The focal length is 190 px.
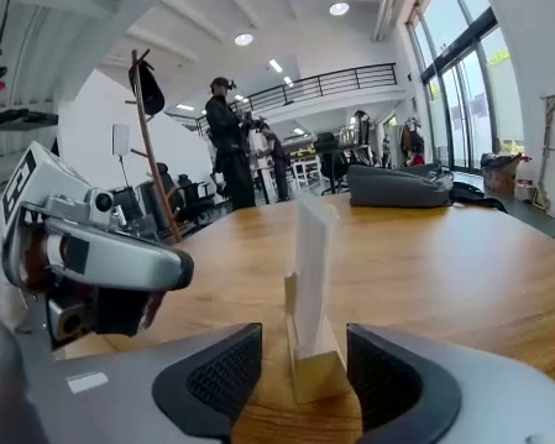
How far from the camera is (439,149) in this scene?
3.68m

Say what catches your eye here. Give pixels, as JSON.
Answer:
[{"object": "dark bag", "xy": [398, 186]}, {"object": "white card", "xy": [312, 250]}]

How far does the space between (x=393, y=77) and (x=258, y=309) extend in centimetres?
706.2

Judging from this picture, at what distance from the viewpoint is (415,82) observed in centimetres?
354.4

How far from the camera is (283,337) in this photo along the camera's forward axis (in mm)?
190

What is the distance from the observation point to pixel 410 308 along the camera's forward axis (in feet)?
0.56

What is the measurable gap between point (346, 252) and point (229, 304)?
222 mm

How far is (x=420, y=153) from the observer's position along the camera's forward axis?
414.0 centimetres

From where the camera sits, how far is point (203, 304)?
10.98 inches

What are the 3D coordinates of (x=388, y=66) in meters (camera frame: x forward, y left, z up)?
(4.239, -3.219, 4.839)

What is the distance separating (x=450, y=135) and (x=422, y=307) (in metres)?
5.09

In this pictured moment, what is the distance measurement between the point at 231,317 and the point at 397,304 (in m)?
0.21

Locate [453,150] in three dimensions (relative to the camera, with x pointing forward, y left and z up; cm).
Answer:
(306.4, -388.5, 170.1)

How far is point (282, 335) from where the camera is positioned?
0.19 metres

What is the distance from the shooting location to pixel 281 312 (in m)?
0.23
